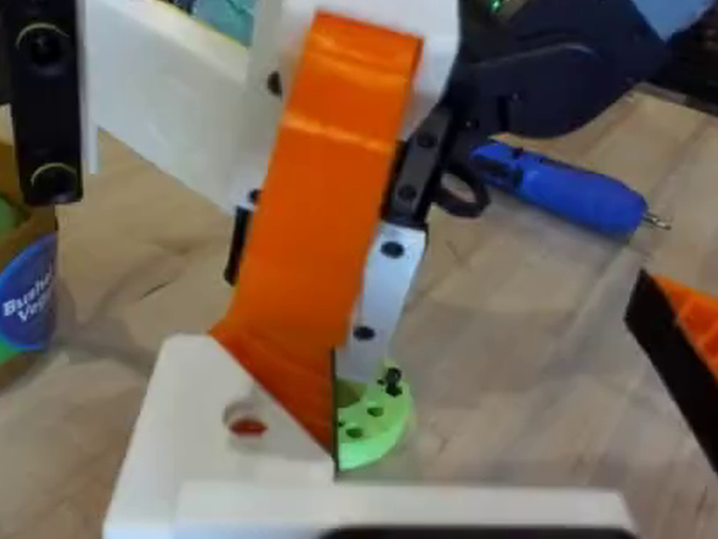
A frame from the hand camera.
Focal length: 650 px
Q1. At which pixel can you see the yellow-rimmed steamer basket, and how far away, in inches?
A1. No yellow-rimmed steamer basket visible

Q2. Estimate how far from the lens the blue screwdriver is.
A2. 21.3 inches

